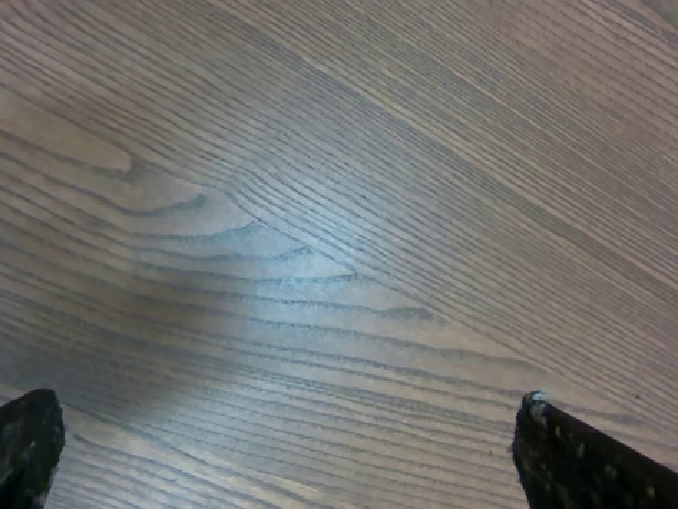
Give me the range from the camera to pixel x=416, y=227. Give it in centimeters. 27.6
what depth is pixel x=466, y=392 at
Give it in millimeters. 291
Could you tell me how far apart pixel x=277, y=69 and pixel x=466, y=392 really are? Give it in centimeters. 21.8
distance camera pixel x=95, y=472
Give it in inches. 8.5
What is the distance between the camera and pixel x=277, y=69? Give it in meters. 0.244
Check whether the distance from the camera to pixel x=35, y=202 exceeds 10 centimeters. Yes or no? Yes.
